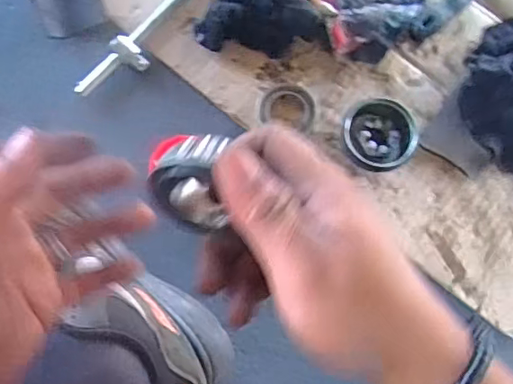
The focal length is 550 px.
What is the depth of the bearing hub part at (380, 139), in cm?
54.3
